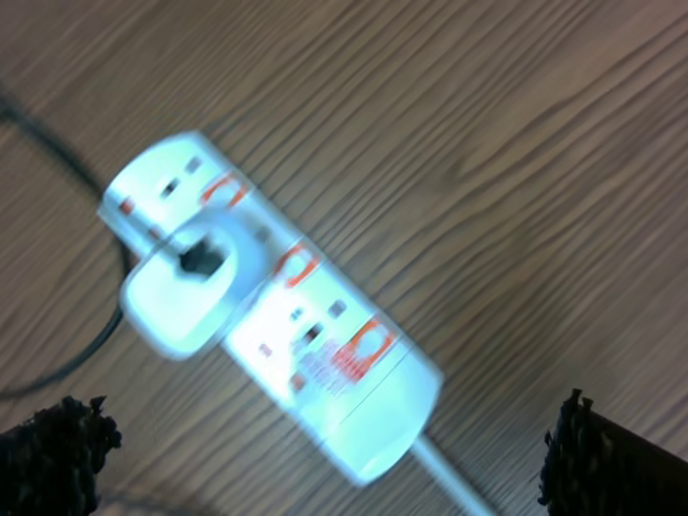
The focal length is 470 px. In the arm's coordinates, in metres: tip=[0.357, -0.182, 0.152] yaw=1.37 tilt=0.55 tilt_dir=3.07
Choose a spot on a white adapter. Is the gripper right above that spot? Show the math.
White adapter: pixel (234, 284)
Spot straight below the gripper: (351, 358)
Error right in the picture ≈ -0.050 m
Error up in the picture ≈ 0.035 m
Picture right, in the arm's axes = (cos(yaw), sin(yaw)) = (cos(1.37), sin(1.37)) = (0.199, 0.980)
Picture up, in the arm's axes = (-sin(yaw), cos(yaw)) = (-0.980, 0.199)
Move = error right · picture right + error up · picture up = -0.050 · (0.199, 0.980) + 0.035 · (-0.980, 0.199) = (-0.044, -0.042) m
New position = tip + move = (0.357, -0.182) + (-0.044, -0.042) = (0.313, -0.224) m
Distance to move = √((-0.044)² + (-0.042)²) = 0.061 m
Lined up (within 0.02 m)? 0.061 ≥ 0.02, so no
